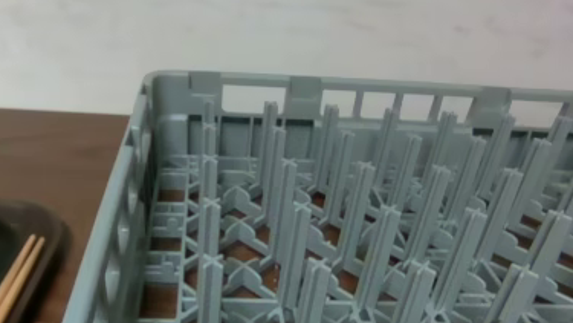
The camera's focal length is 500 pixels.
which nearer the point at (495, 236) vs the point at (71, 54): The point at (495, 236).
